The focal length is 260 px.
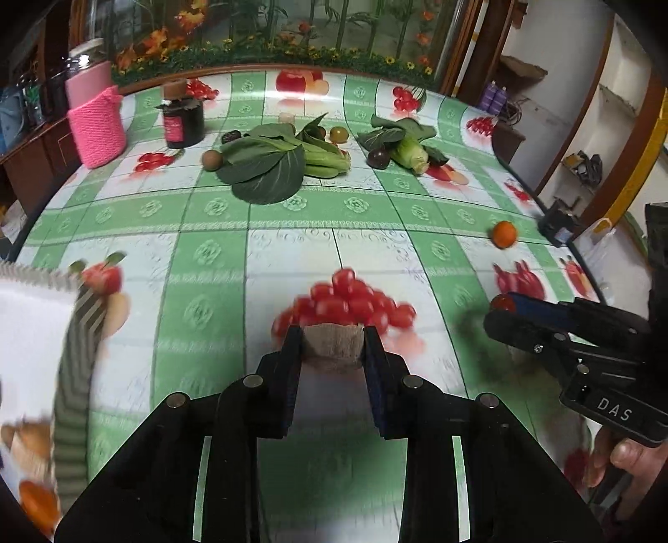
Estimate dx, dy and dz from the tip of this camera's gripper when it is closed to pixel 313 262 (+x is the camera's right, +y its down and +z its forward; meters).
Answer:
(-0.012, -0.042, 0.055)

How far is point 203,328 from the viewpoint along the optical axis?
14.1cm

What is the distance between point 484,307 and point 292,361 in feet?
0.574

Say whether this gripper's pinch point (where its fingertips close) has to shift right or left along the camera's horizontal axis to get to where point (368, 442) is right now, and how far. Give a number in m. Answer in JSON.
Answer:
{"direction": "right", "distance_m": 0.021}

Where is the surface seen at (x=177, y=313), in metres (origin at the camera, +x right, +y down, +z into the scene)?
(-0.098, 0.026, 0.142)

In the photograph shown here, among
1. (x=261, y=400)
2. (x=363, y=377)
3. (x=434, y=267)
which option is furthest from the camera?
(x=434, y=267)

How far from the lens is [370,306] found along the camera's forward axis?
0.171 meters

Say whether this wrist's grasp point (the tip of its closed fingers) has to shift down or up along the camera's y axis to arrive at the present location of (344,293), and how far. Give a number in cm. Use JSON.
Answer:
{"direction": "up", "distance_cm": 2.1}

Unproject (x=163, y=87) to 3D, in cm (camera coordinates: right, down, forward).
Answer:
(-20.1, -22.2, 19.7)

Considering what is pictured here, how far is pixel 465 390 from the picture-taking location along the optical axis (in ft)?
0.470

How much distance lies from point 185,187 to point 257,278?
13.7cm

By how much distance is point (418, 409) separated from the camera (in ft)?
0.216

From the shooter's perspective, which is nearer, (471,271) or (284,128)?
(471,271)

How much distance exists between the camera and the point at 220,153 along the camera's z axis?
8.96 inches

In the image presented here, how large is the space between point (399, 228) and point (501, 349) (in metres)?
0.140

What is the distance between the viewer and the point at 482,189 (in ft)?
1.081

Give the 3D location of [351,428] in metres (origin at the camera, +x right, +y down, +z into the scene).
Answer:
(0.011, 0.085, 0.122)

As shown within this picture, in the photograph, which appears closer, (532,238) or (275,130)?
(275,130)

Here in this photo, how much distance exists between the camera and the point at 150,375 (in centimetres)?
11.5

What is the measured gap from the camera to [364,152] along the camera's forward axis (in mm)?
314

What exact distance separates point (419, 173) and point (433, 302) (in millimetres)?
189

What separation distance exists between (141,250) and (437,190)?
321mm

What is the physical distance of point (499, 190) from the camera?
13.79 inches

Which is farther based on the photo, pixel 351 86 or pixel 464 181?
pixel 351 86

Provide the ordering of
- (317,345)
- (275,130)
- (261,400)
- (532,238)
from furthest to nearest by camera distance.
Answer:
(532,238), (275,130), (317,345), (261,400)

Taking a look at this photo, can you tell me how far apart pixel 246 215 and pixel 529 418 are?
28.6 cm

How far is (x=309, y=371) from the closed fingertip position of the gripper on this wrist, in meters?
0.025
